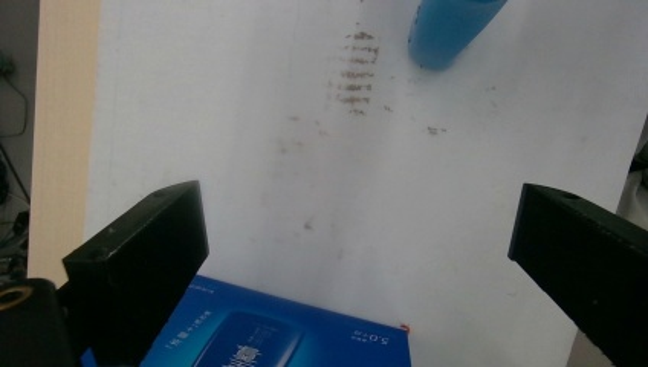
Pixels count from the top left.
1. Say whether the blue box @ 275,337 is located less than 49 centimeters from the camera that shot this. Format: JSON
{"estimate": true}
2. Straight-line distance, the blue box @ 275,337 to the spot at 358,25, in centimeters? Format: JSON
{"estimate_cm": 27.5}
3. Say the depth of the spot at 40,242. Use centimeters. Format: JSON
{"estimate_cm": 38.7}
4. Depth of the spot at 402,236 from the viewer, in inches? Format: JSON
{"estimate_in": 12.1}
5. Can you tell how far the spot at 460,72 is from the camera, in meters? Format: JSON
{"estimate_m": 0.283}
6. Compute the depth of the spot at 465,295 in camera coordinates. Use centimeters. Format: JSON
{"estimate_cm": 30.5}
